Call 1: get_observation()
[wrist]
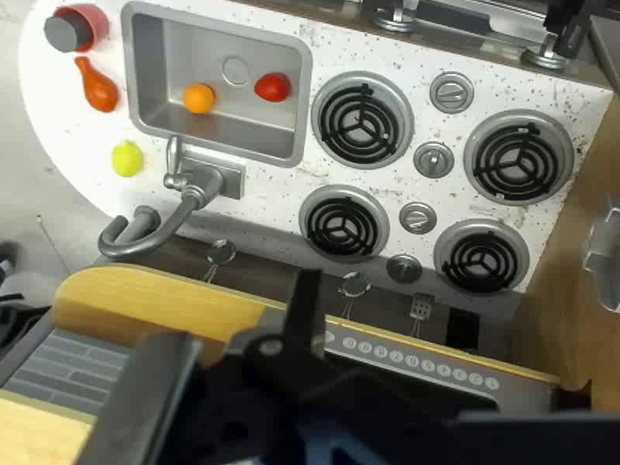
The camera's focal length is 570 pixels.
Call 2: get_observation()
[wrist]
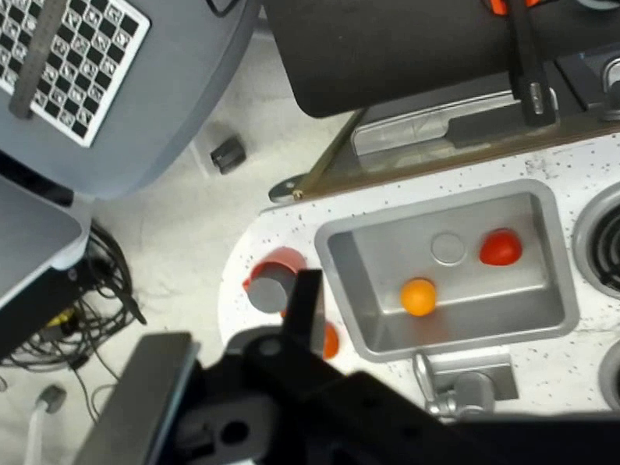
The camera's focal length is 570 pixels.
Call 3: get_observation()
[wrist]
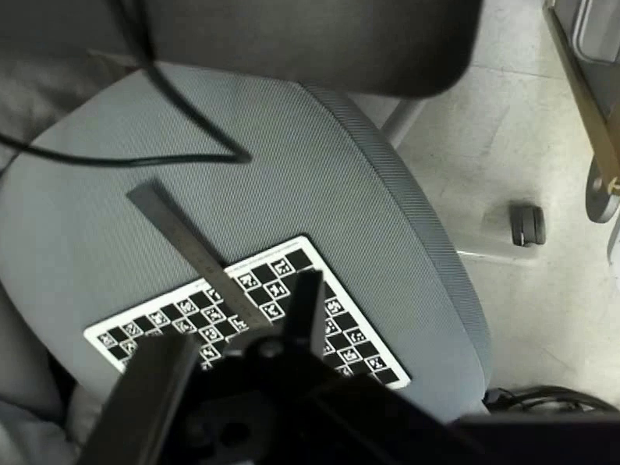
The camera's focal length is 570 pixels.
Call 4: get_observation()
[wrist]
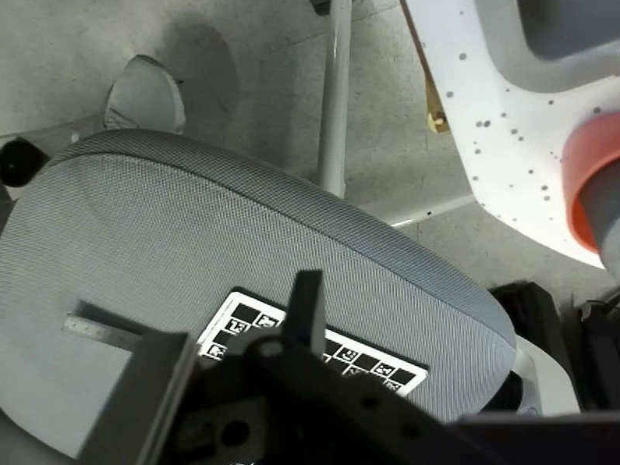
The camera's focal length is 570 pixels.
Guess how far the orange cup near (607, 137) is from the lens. about 22.0 cm
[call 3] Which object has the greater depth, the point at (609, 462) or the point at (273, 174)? the point at (273, 174)
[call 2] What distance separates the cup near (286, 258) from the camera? about 63.0 cm
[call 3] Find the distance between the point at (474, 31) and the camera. about 15.3 cm
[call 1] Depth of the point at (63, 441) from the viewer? about 54.3 cm
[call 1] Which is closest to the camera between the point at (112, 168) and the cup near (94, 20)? the cup near (94, 20)
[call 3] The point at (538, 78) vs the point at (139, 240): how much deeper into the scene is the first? about 27.3 cm
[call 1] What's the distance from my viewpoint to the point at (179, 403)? about 10.0 cm
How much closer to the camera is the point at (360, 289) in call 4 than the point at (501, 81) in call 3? 38.1 cm
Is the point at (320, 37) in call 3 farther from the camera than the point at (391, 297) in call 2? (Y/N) N
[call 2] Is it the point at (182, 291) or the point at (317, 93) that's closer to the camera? the point at (317, 93)
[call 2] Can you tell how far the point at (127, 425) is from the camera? about 9.5 cm
